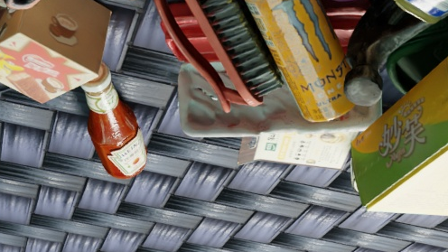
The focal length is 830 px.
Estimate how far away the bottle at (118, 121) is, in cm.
94.7
